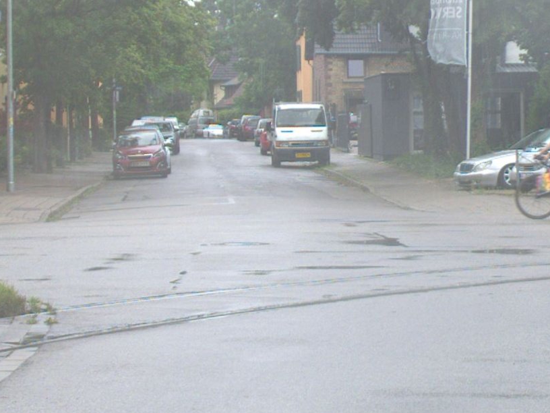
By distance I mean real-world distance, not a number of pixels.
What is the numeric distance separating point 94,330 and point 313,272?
262 inches

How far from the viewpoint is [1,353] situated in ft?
51.2

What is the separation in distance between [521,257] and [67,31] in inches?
1625

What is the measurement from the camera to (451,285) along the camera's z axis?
21.3m

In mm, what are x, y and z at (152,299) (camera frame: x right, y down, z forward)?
(-1047, 788, 19782)

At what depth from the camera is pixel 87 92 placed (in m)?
73.4

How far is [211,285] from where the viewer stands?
21.4m

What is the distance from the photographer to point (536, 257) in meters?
25.4

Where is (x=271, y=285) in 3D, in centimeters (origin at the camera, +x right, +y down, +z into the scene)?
(-3, 73, 2150)

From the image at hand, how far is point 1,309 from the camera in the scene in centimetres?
1822

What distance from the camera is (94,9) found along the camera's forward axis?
222 ft

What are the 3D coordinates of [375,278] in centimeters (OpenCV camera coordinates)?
(98, 70, 2256)

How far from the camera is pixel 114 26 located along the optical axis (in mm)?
66245

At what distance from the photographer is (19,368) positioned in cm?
1433
